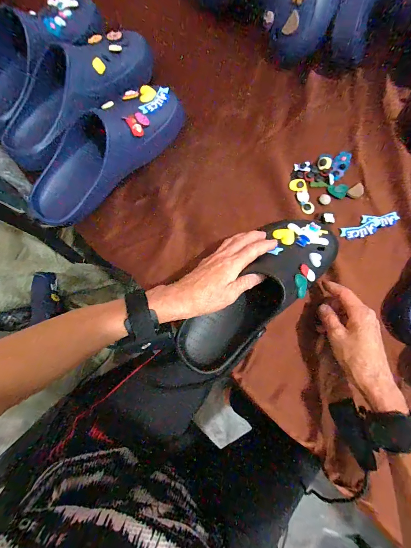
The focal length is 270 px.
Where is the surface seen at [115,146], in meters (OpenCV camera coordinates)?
(-0.147, -0.207, 0.440)

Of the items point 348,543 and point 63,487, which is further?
point 348,543

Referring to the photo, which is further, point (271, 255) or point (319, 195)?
point (319, 195)

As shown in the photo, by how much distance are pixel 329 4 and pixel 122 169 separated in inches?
16.66

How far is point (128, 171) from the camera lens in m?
0.455

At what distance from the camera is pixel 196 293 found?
1.034ft

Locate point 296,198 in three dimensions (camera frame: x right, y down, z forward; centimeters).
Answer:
(15.1, -12.5, 44.9)

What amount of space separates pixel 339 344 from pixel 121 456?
0.345 meters

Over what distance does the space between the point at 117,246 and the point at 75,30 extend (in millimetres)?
401

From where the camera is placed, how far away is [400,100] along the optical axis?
492 millimetres

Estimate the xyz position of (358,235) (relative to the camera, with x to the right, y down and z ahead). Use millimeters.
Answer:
(246, -61, 435)

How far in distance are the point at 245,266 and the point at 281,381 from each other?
186 millimetres

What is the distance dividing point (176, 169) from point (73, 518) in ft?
1.499

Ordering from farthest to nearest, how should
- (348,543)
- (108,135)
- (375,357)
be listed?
(348,543) → (108,135) → (375,357)

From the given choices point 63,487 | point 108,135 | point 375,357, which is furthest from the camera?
point 108,135

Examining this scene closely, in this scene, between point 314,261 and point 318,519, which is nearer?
point 314,261

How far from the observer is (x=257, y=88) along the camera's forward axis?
50.1 cm

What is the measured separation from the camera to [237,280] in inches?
13.13

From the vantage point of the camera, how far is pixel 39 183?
42.5 centimetres

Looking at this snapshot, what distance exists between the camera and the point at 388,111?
49.4 cm

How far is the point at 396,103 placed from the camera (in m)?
0.492

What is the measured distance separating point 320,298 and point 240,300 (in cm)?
12.4

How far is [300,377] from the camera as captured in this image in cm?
39.0
